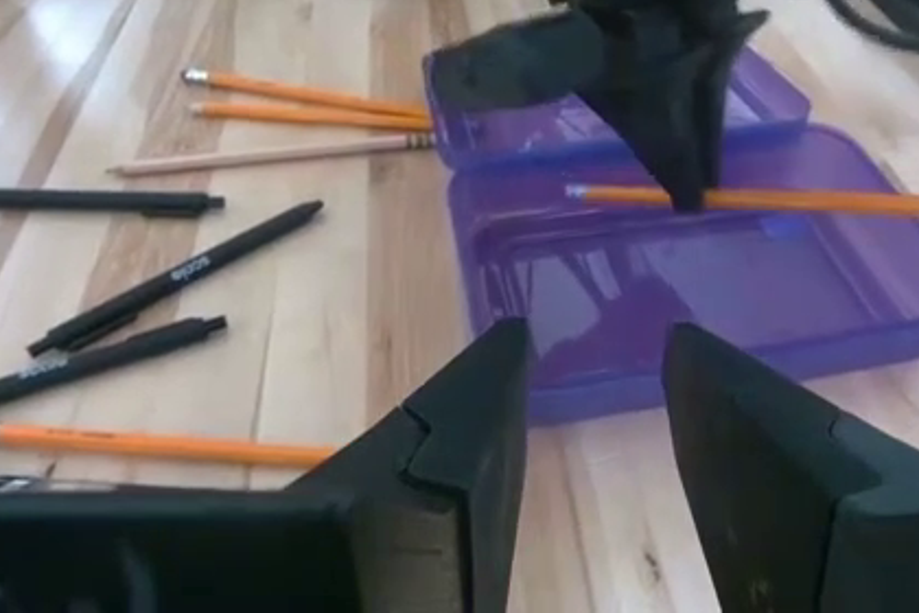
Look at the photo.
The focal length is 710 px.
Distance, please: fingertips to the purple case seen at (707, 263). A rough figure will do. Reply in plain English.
Distance from the fingertips to the purple case seen at (707, 263): 26 centimetres.
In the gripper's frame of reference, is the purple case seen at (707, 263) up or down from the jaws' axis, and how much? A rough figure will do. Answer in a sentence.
Go 9 centimetres down.
